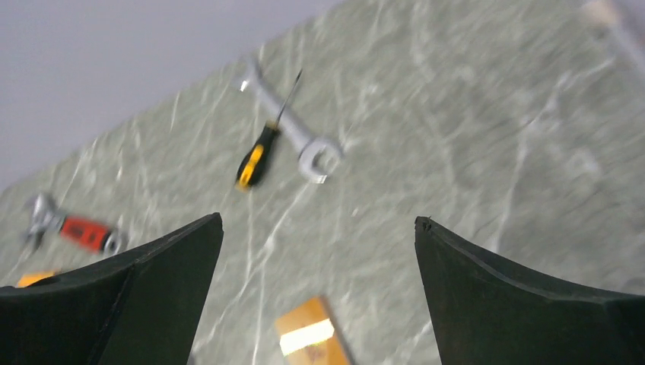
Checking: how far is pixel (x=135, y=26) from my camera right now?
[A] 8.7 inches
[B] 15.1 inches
[B]
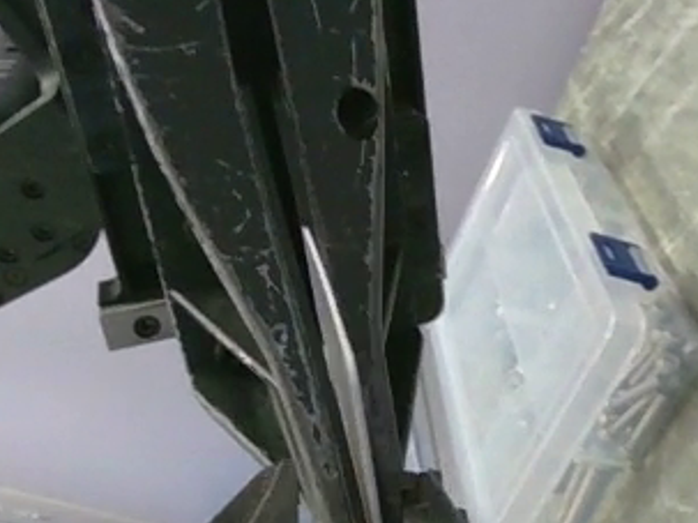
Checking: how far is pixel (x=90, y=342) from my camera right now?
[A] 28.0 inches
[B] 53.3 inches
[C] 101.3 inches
[A]
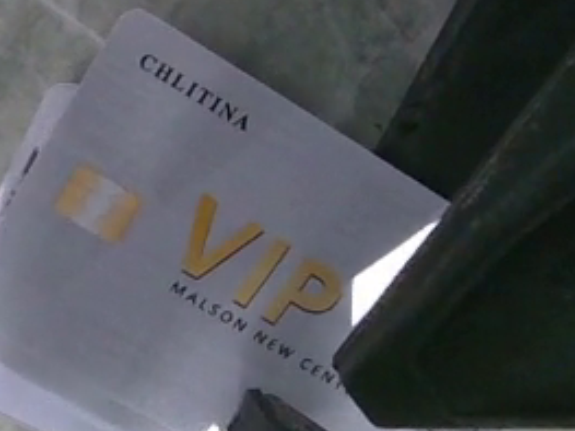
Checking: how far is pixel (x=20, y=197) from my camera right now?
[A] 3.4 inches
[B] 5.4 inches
[B]
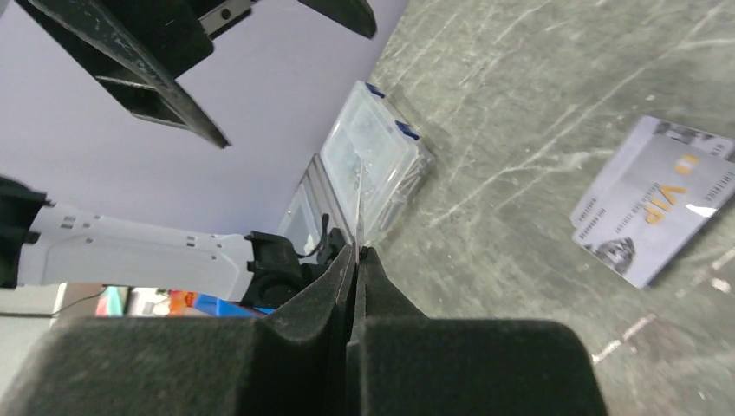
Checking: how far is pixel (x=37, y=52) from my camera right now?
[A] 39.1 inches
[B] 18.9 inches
[B]
